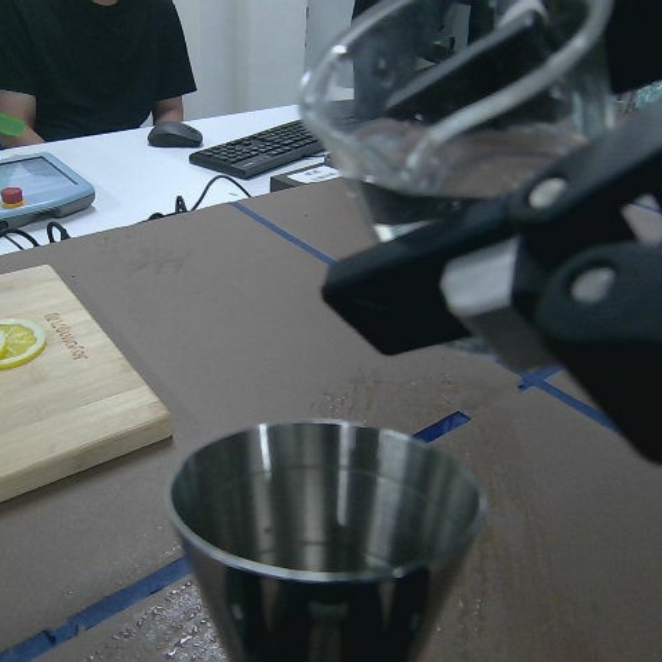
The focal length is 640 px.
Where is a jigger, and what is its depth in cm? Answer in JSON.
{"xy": [328, 531], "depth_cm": 14.1}
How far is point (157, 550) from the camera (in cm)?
32.1
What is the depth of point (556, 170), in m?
0.085
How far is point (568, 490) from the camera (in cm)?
36.1
